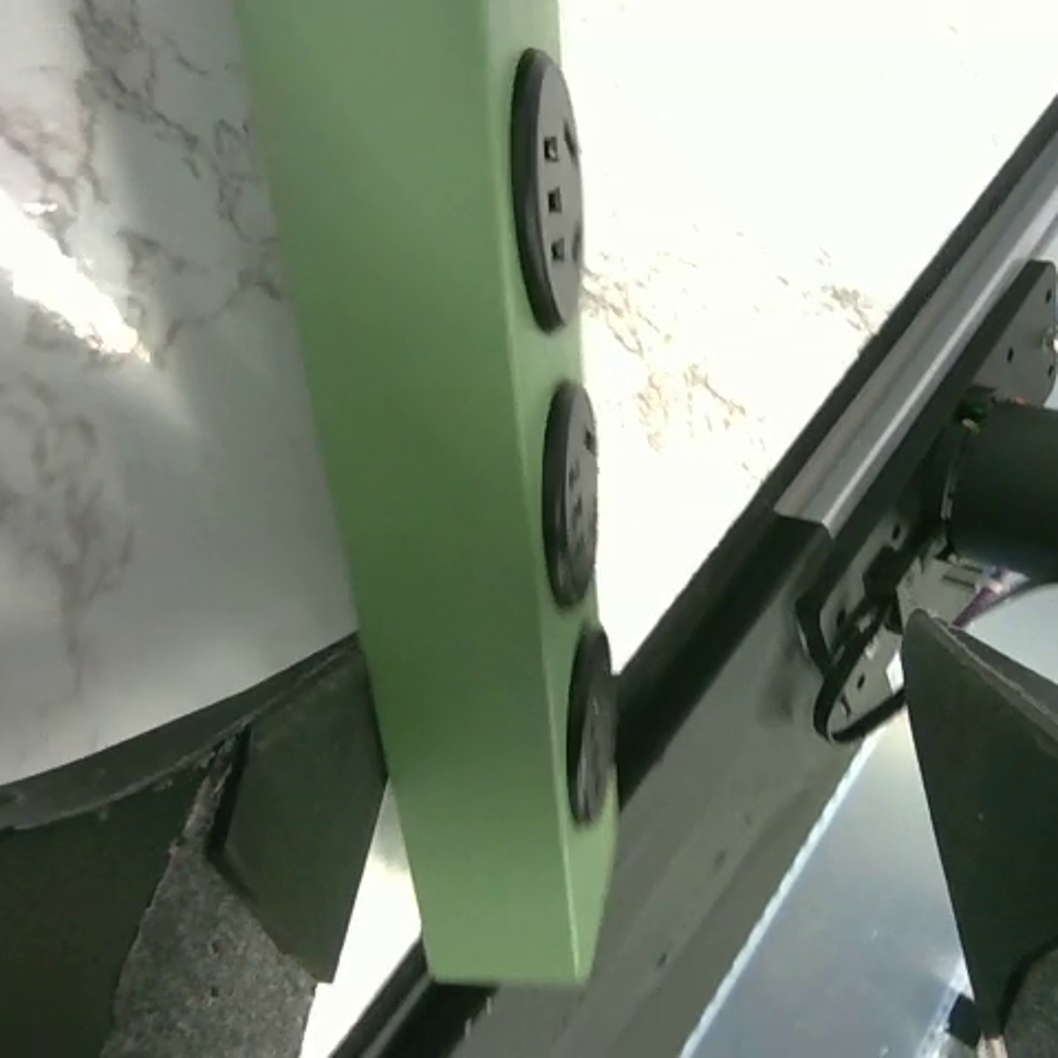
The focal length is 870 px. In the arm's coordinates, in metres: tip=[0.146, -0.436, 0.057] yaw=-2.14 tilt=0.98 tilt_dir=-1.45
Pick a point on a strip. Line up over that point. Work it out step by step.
Strip: pixel (417, 444)
Going straight down, the gripper lands at: (486, 577)
Offset right in the picture ≈ -0.039 m
Offset up in the picture ≈ 0.041 m
Picture right, in the arm's axes = (cos(yaw), sin(yaw)) = (cos(-2.14), sin(-2.14)) = (-0.539, -0.842)
Picture up, in the arm's axes = (-sin(yaw), cos(yaw)) = (0.842, -0.539)
Move = offset right × picture right + offset up × picture up = -0.039 × (-0.539, -0.842) + 0.041 × (0.842, -0.539) = (0.056, 0.011) m
Target = tip + move = (0.146, -0.436) + (0.056, 0.011) = (0.202, -0.425) m
Length of the move = √(0.056² + 0.011²) = 0.057 m
Lined up before the move (within 0.02 m)? 0.057 ≥ 0.02, so no
